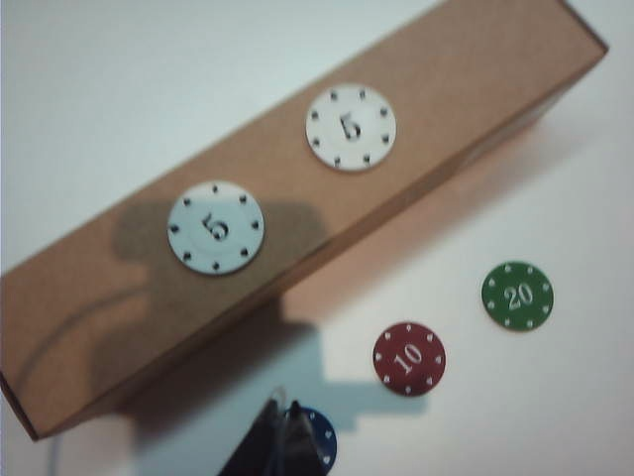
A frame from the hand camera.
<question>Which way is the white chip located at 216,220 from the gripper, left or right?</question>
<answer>left</answer>
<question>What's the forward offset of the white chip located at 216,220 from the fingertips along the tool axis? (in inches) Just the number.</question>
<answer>3.9</answer>
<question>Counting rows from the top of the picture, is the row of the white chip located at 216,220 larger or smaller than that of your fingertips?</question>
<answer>smaller</answer>
